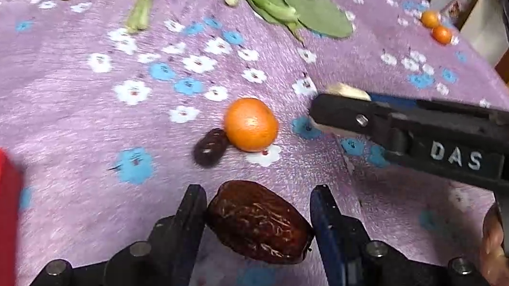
viewer distance to the orange located at 250,125 = 17.9cm
the orange located at 250,125 width estimate = 3.2cm
dist the purple cloth located at 38,75 to the orange located at 250,125 = 19.2cm
the purple cloth located at 38,75 camera range = 20.1cm
